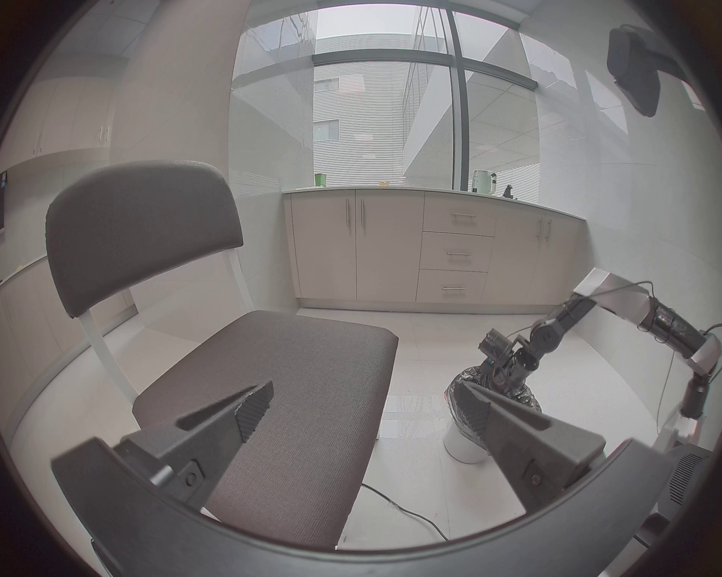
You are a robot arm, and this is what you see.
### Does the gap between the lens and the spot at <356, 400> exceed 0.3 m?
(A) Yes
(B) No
B

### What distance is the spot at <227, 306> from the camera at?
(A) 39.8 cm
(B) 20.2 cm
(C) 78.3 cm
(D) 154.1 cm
C

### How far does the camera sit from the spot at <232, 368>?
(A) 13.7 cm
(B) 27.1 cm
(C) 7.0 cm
B

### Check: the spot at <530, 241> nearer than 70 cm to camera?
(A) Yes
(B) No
B

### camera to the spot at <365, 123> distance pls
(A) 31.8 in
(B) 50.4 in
B

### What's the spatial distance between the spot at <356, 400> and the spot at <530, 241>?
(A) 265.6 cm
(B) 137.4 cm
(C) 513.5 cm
B

